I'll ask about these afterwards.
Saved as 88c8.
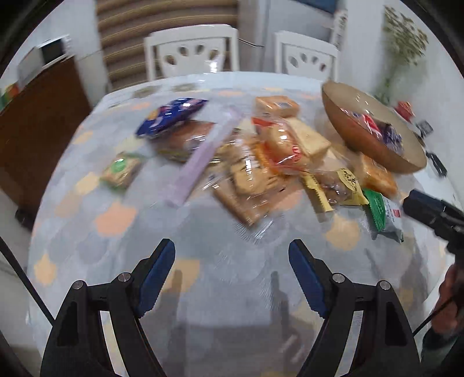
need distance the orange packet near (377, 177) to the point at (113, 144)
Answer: roughly 16.2 in
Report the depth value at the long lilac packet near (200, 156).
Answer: roughly 7.6 in
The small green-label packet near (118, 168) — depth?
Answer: roughly 7.7 in
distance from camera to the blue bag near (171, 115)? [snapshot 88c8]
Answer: roughly 8.1 in
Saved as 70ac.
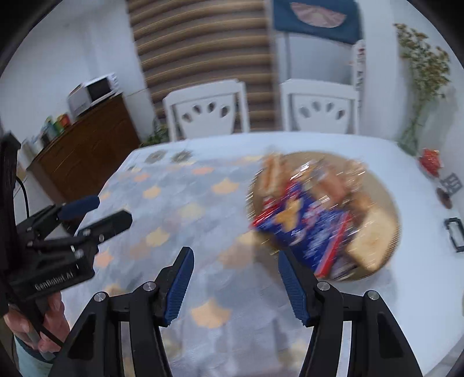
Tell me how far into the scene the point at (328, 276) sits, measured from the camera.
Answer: roughly 7.7 in
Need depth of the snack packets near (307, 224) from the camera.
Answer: roughly 8.3 in
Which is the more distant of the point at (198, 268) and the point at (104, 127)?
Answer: the point at (104, 127)
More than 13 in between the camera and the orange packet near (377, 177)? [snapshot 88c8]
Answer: no
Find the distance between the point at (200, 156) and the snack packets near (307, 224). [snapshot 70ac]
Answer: roughly 16.5 in
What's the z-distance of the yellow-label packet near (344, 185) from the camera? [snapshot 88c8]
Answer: roughly 7.1 in
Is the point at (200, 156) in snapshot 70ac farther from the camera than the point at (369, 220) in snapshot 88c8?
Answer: yes
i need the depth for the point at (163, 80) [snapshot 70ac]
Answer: roughly 54.4 in
